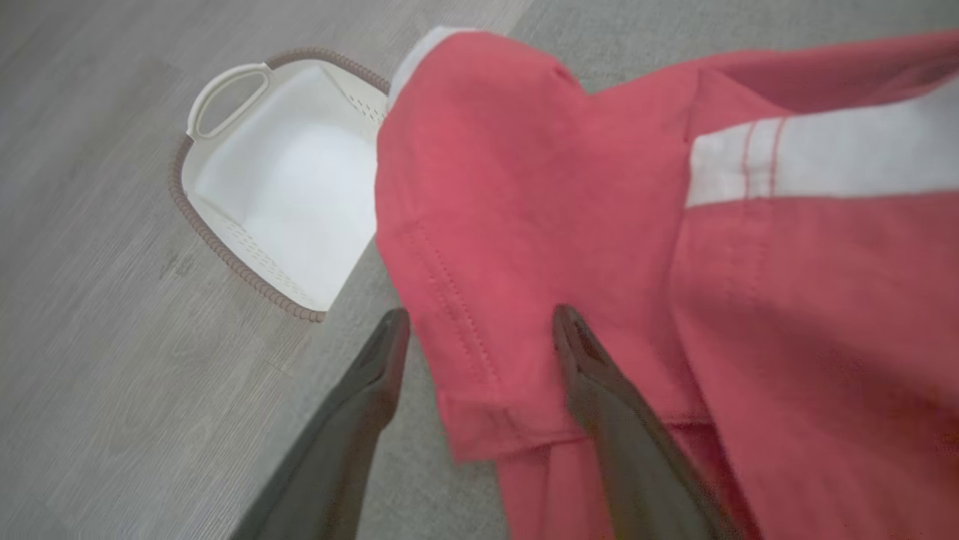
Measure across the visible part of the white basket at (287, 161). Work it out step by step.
True size: about 24.9 cm
Edges: (227, 263), (348, 60)
Size in the image = sqrt((348 - 227)^2 + (263 - 60)^2) = 236 px
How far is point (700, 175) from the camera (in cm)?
7.9
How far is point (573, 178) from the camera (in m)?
0.09
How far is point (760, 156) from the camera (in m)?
0.07
